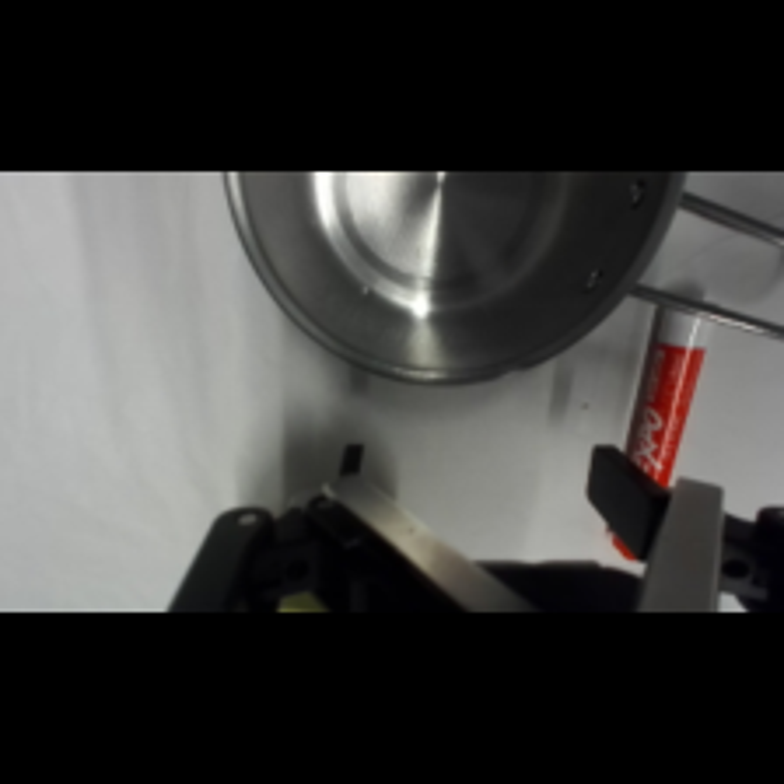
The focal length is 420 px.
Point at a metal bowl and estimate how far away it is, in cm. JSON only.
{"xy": [439, 264], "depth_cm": 17.5}
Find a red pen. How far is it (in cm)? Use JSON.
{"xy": [666, 407], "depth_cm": 17.5}
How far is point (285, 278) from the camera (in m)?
0.14
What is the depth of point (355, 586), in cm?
9.2
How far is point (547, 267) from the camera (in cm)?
16.3
